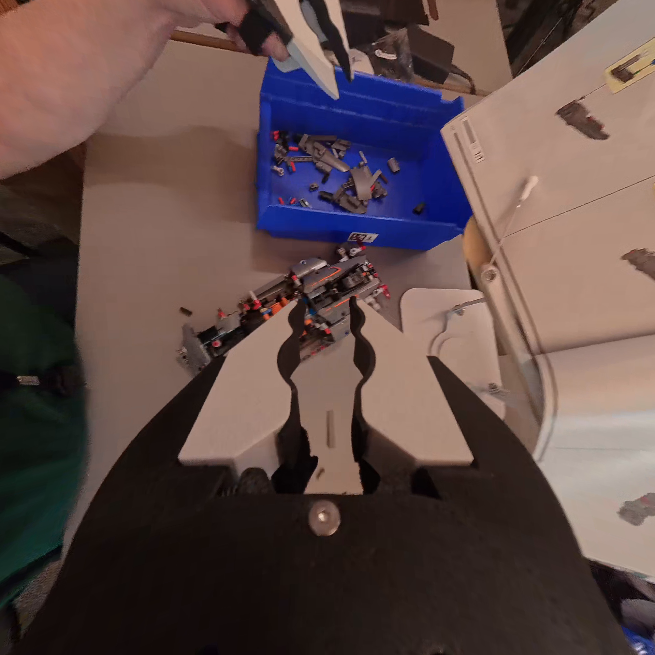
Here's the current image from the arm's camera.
Q: Would you say the surface at (437, 561) sits under 62 millimeters away from the camera?
A: Yep
Q: Would you say the surface at (631, 384) sits under 420 millimeters away from the camera?
A: Yep
Q: Would you say the surface at (614, 336) sits under 500 millimeters away from the camera?
A: Yep
Q: Would you say the surface at (514, 588) sits under 77 millimeters away from the camera?
A: Yep
Q: Would you say the surface at (412, 425) sits under 40 millimeters away from the camera?
A: Nope
Q: Would you say the surface at (64, 553) sits under 200 millimeters away from the camera?
A: Nope
Q: Estimate how far from the lens the surface at (17, 299) is. Give it in mm. Leave out the unit.
A: 281
Q: Measure how far the surface at (437, 561) and the surface at (514, 588) are from each other. Give it in mm. Leave out the unit.
A: 11
